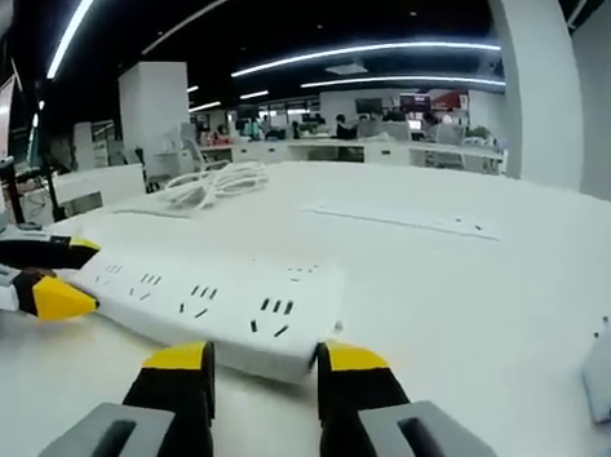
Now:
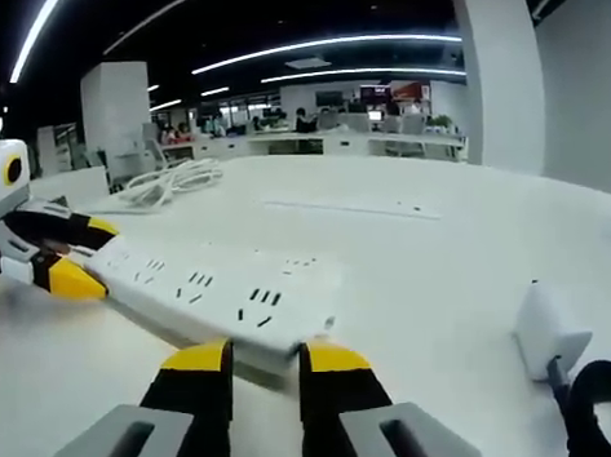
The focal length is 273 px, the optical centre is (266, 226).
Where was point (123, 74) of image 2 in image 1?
[162, 74]
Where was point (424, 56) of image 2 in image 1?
[463, 64]
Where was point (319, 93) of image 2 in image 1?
[359, 100]
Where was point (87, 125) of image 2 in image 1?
[125, 123]
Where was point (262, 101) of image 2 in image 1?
[302, 106]
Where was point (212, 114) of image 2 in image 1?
[251, 117]
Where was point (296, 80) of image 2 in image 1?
[335, 86]
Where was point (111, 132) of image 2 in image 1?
[149, 130]
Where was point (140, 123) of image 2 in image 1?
[178, 123]
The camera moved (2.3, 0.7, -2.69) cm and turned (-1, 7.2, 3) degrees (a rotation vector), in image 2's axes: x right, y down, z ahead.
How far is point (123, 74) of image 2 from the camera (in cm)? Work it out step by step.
Match in image 1: (162, 74)
Lens distortion: too large to triangulate
Depth by eye ~ 371.3 cm
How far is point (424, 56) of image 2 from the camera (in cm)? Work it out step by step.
Match in image 1: (463, 64)
Lens distortion: too large to triangulate
Depth by eye ~ 384.3 cm
